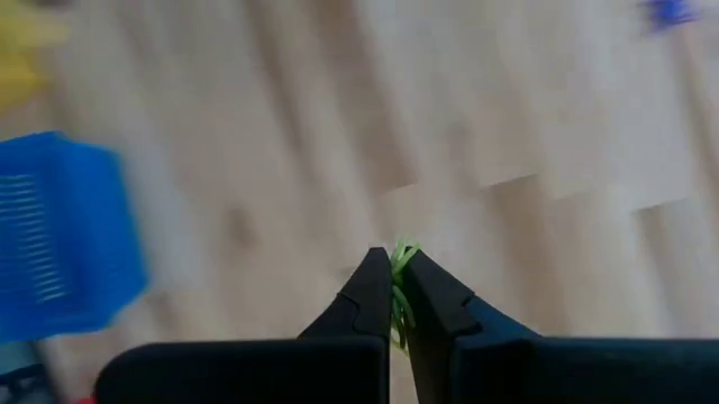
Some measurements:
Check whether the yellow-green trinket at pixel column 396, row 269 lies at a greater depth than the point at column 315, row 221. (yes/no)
No
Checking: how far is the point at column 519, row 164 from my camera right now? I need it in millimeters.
256 millimeters
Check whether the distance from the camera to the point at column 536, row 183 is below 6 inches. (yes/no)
No
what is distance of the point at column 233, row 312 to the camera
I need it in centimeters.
31.6 centimeters
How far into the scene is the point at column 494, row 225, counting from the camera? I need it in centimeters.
26.5 centimeters
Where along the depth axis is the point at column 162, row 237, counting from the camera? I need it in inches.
12.5 inches
